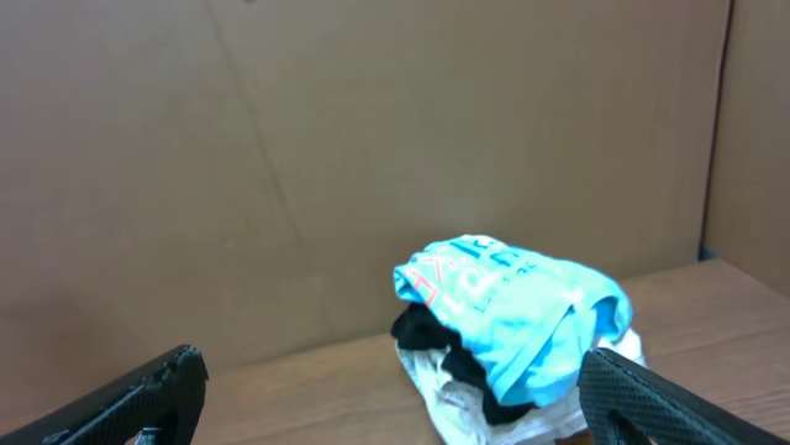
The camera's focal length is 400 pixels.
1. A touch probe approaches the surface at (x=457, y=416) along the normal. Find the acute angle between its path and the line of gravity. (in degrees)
30°
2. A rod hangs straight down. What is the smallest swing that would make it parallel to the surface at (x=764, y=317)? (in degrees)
90°
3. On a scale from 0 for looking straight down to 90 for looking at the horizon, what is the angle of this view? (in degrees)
67°
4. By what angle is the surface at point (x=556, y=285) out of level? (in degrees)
11°
